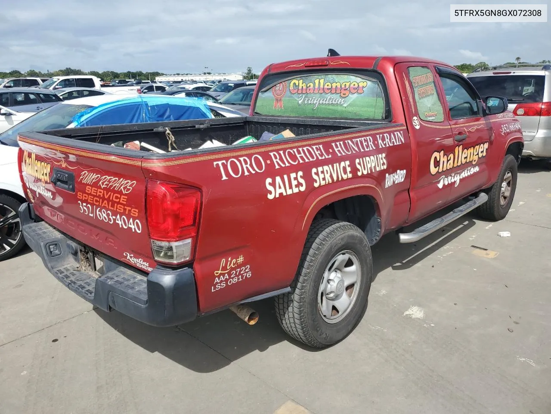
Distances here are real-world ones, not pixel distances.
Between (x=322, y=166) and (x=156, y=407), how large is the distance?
5.83 feet

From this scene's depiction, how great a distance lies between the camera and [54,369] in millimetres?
2959

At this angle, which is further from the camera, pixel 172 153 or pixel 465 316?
pixel 465 316

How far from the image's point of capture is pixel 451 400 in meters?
2.62

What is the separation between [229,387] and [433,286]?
7.27 feet

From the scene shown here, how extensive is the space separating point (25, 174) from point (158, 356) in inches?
68.3

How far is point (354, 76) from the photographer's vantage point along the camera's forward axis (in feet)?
12.7

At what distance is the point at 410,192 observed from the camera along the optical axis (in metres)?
3.69

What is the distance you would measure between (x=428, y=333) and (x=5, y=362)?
3.06m

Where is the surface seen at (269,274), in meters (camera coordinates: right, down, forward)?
(-0.04, 0.39, 2.54)

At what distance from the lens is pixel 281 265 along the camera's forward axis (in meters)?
2.58

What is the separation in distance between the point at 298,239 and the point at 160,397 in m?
1.29

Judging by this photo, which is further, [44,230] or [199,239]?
[44,230]

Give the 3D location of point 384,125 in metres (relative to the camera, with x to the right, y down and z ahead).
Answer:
(0.86, -0.64, 3.42)

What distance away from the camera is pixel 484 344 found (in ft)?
10.4

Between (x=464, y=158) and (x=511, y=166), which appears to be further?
(x=511, y=166)

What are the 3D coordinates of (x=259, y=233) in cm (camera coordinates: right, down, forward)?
(-9, 15, 242)

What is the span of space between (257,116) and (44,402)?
3.21 metres

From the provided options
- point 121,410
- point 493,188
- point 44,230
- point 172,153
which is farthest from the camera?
point 493,188

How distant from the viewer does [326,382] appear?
2.79 metres

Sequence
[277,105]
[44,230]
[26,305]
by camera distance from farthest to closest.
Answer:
[277,105] → [26,305] → [44,230]

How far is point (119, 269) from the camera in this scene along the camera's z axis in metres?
2.56

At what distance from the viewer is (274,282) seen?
2.60 m
